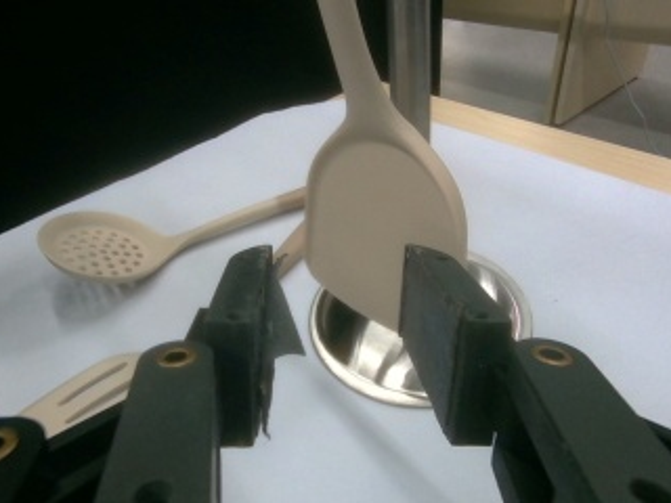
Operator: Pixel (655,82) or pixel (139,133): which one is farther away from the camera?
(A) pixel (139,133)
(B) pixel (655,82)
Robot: (B)
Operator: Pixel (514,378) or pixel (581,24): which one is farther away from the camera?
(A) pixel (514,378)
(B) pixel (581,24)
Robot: (B)
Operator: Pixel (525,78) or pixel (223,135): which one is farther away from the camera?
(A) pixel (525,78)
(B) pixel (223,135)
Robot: (A)
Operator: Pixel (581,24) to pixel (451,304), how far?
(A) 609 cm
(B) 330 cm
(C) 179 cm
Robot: (C)
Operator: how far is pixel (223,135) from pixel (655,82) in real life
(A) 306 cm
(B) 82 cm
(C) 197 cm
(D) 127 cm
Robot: (C)
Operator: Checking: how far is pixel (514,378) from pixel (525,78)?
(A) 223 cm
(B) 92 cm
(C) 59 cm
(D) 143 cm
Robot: (A)
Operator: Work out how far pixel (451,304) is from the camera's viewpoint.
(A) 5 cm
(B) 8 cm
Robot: (B)
